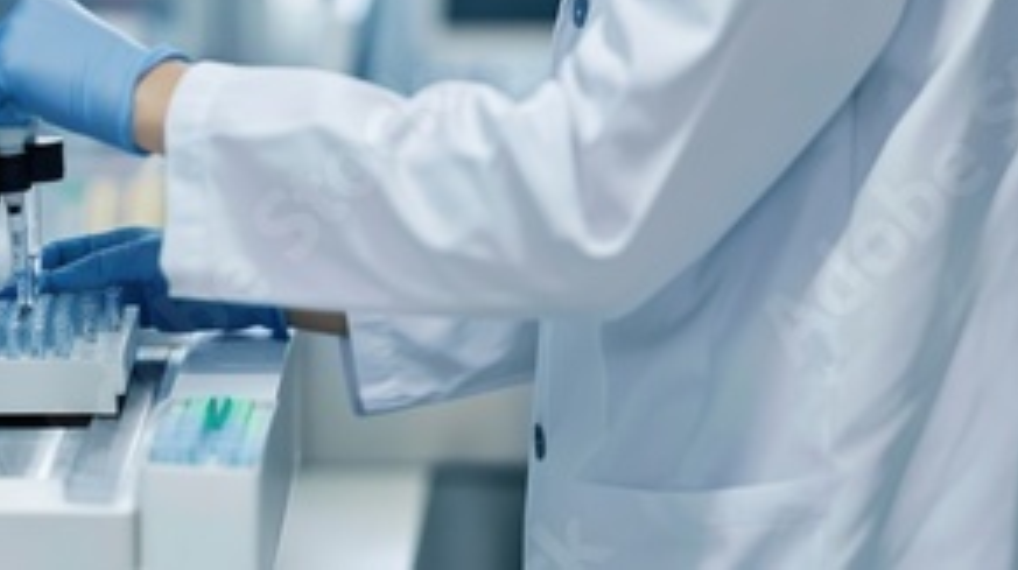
| d(the blue nitrile glove near (145, 281), the lab coat sleeve near (435, 358)) | 0.18 m. |
| camera range to the lab coat sleeve near (435, 358) | 2.33 m. |
